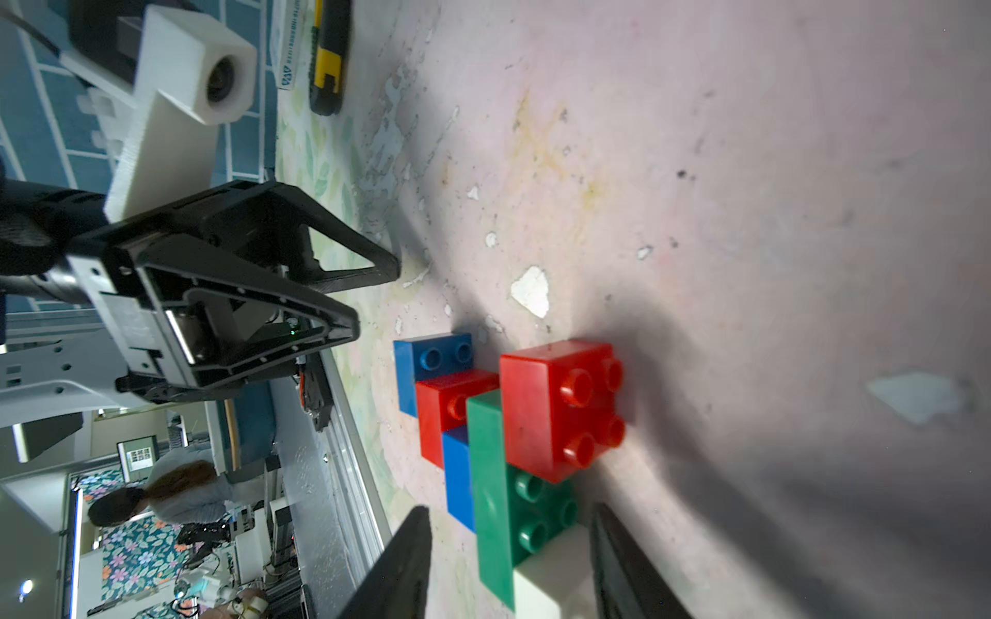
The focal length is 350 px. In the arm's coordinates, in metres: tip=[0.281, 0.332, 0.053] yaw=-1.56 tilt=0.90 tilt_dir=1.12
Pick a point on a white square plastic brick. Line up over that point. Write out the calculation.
White square plastic brick: pixel (553, 585)
Going straight down, the gripper lands at: (536, 493)
Gap right in the image ≈ 0.009 m
Gap up in the image ≈ -0.021 m
Image right, in the arm's axes = (cos(yaw), sin(yaw)) = (cos(-1.56), sin(-1.56)) = (0.011, -1.000)
Image up, in the arm's axes = (-sin(yaw), cos(yaw)) = (1.000, 0.011)
Move = gap right * image right + gap up * image up = 0.009 * (0.011, -1.000) + (-0.021) * (1.000, 0.011) = (-0.021, -0.009) m
Goal = tip + move = (0.281, 0.332) + (-0.021, -0.009) = (0.260, 0.323) m
Length of the move = sqrt((-0.021)^2 + (-0.009)^2) = 0.023 m
Already lined up (within 0.02 m)? 0.023 >= 0.02, so no
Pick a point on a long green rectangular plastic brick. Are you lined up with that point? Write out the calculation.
Long green rectangular plastic brick: pixel (488, 472)
Going straight down, the gripper lands at: (536, 493)
Gap right in the image ≈ -0.015 m
Gap up in the image ≈ 0.003 m
Image right, in the arm's axes = (cos(yaw), sin(yaw)) = (cos(-1.56), sin(-1.56)) = (0.011, -1.000)
Image up, in the arm's axes = (-sin(yaw), cos(yaw)) = (1.000, 0.011)
Move = gap right * image right + gap up * image up = -0.015 * (0.011, -1.000) + 0.003 * (1.000, 0.011) = (0.003, 0.015) m
Goal = tip + move = (0.281, 0.332) + (0.003, 0.015) = (0.284, 0.347) m
Length of the move = sqrt(0.003^2 + 0.015^2) = 0.015 m
Lined up (within 0.02 m)? 0.015 < 0.02, so yes
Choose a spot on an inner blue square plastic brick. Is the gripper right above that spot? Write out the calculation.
Inner blue square plastic brick: pixel (458, 481)
Going straight down, the gripper lands at: (536, 493)
Gap right in the image ≈ -0.035 m
Gap up in the image ≈ -0.010 m (as if seen from straight overhead; perspective puts the point's pixel above the landing spot)
Image right, in the arm's axes = (cos(yaw), sin(yaw)) = (cos(-1.56), sin(-1.56)) = (0.011, -1.000)
Image up, in the arm's axes = (-sin(yaw), cos(yaw)) = (1.000, 0.011)
Move = gap right * image right + gap up * image up = -0.035 * (0.011, -1.000) + (-0.010) * (1.000, 0.011) = (-0.010, 0.035) m
Goal = tip + move = (0.281, 0.332) + (-0.010, 0.035) = (0.271, 0.367) m
Length of the move = sqrt((-0.010)^2 + 0.035^2) = 0.036 m
Lined up (within 0.02 m)? 0.036 >= 0.02, so no
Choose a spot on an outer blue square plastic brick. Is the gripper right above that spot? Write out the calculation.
Outer blue square plastic brick: pixel (430, 356)
Going straight down, the gripper lands at: (536, 493)
Gap right in the image ≈ -0.066 m
Gap up in the image ≈ 0.028 m
Image right, in the arm's axes = (cos(yaw), sin(yaw)) = (cos(-1.56), sin(-1.56)) = (0.011, -1.000)
Image up, in the arm's axes = (-sin(yaw), cos(yaw)) = (1.000, 0.011)
Move = gap right * image right + gap up * image up = -0.066 * (0.011, -1.000) + 0.028 * (1.000, 0.011) = (0.027, 0.066) m
Goal = tip + move = (0.281, 0.332) + (0.027, 0.066) = (0.308, 0.398) m
Length of the move = sqrt(0.027^2 + 0.066^2) = 0.071 m
Lined up (within 0.02 m)? 0.071 >= 0.02, so no
